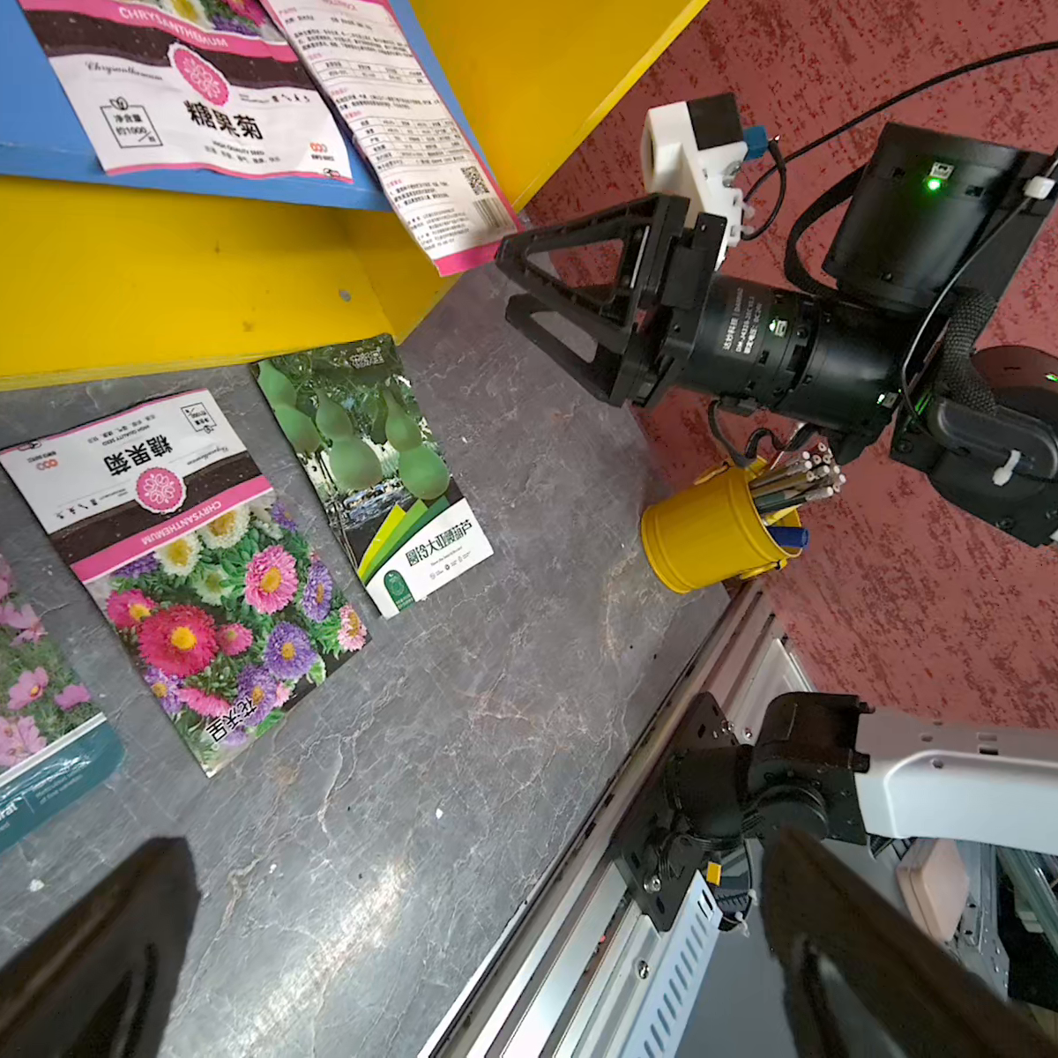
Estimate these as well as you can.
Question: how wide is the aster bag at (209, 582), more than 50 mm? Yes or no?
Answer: yes

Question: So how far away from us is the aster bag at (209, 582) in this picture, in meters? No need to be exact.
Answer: 0.32

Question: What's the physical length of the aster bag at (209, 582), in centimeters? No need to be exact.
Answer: 17

